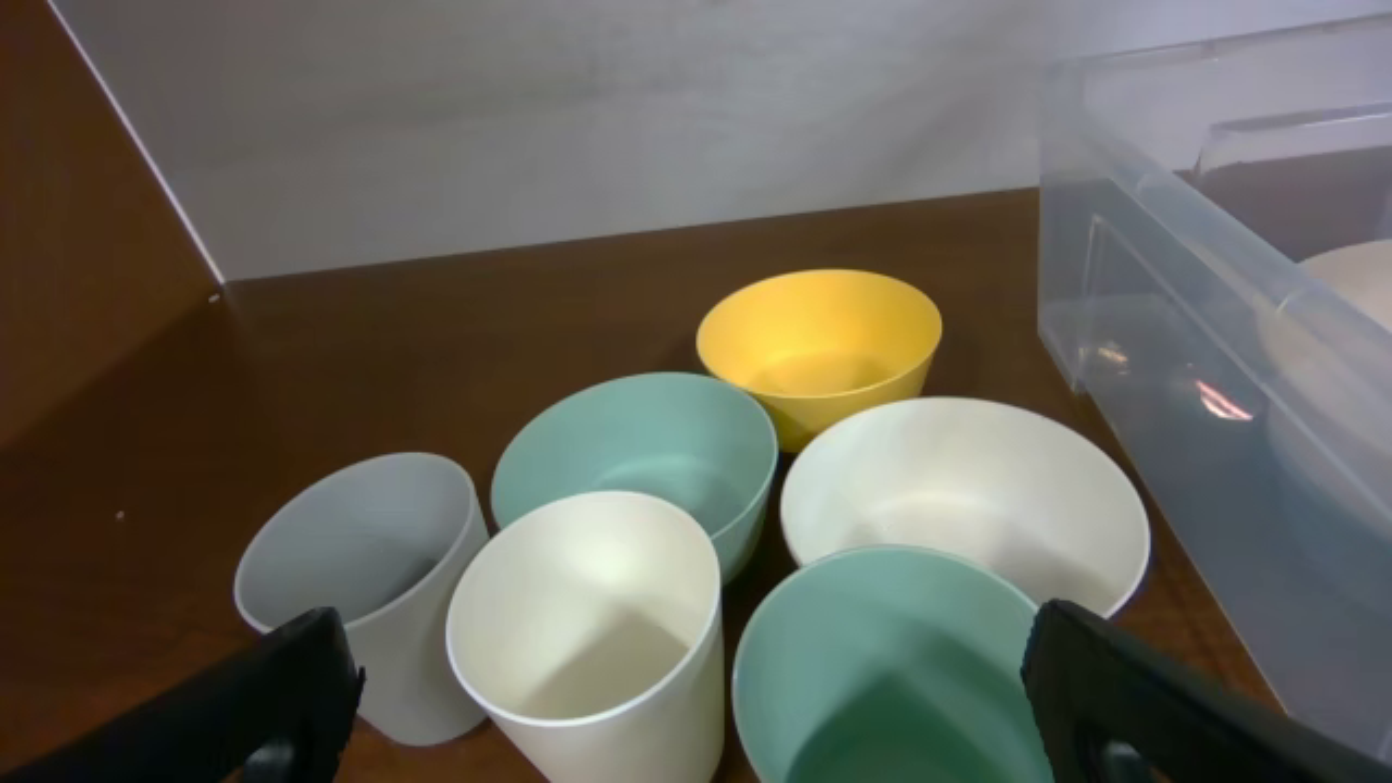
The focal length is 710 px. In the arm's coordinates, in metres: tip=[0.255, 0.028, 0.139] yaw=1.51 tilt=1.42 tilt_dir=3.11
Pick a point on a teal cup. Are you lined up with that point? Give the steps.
Teal cup: pixel (877, 688)
Where the gripper would land, going straight down: below the picture
Gap right in the picture ~ 0.037 m
Gap up in the picture ~ 0.065 m
Picture right, in the arm's axes = (cos(yaw), sin(yaw)) = (cos(1.51), sin(1.51)) = (0.061, 0.998)
Picture up, in the arm's axes = (-sin(yaw), cos(yaw)) = (-0.998, 0.061)
Move = gap right * picture right + gap up * picture up = 0.037 * (0.061, 0.998) + 0.065 * (-0.998, 0.061) = (-0.063, 0.041) m
Target = tip + move = (0.255, 0.028) + (-0.063, 0.041) = (0.192, 0.069) m
Distance to move = sqrt((-0.063)**2 + 0.041**2) = 0.075 m
Lined up (within 0.02 m)? 0.075 >= 0.02, so no
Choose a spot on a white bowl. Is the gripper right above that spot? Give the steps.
White bowl: pixel (949, 475)
Where the gripper would land, going straight down: below the picture
Gap right in the picture ~ 0.086 m
Gap up in the picture ~ 0.166 m
Picture right, in the arm's axes = (cos(yaw), sin(yaw)) = (cos(1.51), sin(1.51)) = (0.061, 0.998)
Picture up, in the arm's axes = (-sin(yaw), cos(yaw)) = (-0.998, 0.061)
Move = gap right * picture right + gap up * picture up = 0.086 * (0.061, 0.998) + 0.166 * (-0.998, 0.061) = (-0.160, 0.096) m
Target = tip + move = (0.255, 0.028) + (-0.160, 0.096) = (0.095, 0.124) m
Distance to move = sqrt((-0.160)**2 + 0.096**2) = 0.187 m
Lined up (within 0.02 m)? 0.187 >= 0.02, so no
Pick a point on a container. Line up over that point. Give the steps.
Container: pixel (1214, 140)
Where the gripper would land, going straight down: below the picture
Gap right in the picture ~ 0.251 m
Gap up in the picture ~ 0.301 m
Picture right, in the arm's axes = (cos(yaw), sin(yaw)) = (cos(1.51), sin(1.51)) = (0.061, 0.998)
Picture up, in the arm's axes = (-sin(yaw), cos(yaw)) = (-0.998, 0.061)
Move = gap right * picture right + gap up * picture up = 0.251 * (0.061, 0.998) + 0.301 * (-0.998, 0.061) = (-0.285, 0.269) m
Target = tip + move = (0.255, 0.028) + (-0.285, 0.269) = (-0.030, 0.297) m
Distance to move = sqrt((-0.285)**2 + 0.269**2) = 0.392 m
Lined up already (within 0.02 m)? 0.392 >= 0.02, so no
